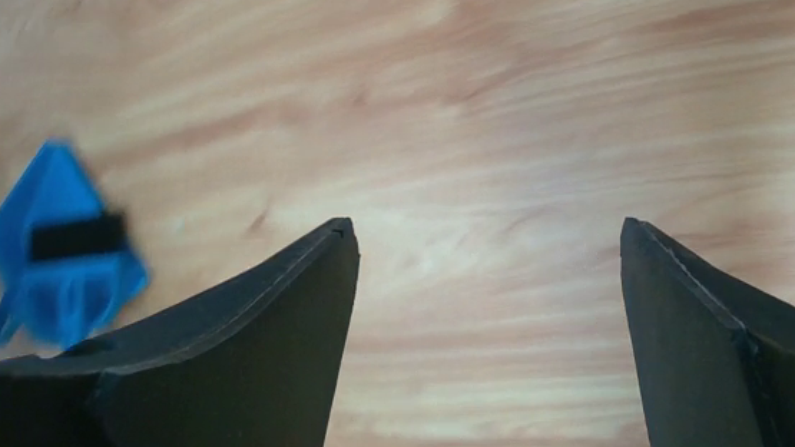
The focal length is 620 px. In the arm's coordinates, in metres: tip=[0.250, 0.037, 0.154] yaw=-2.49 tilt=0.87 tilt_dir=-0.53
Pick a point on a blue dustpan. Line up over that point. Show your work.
Blue dustpan: at (66, 295)
Spot straight below the gripper: (609, 177)
Error right in the picture: about -0.386 m
Error up in the picture: about -0.100 m
Picture right, in the arm's axes = (cos(yaw), sin(yaw)) = (cos(-2.49), sin(-2.49)) = (-0.795, -0.606)
Picture up, in the arm's axes = (-sin(yaw), cos(yaw)) = (0.606, -0.795)
Move = error right * picture right + error up * picture up = -0.386 * (-0.795, -0.606) + (-0.100) * (0.606, -0.795) = (0.246, 0.313) m
New position = tip + move = (0.250, 0.037) + (0.246, 0.313) = (0.496, 0.350) m
Length of the move = sqrt(0.246^2 + 0.313^2) = 0.398 m
Lined up to begin with (within 0.02 m)? 0.398 >= 0.02, so no
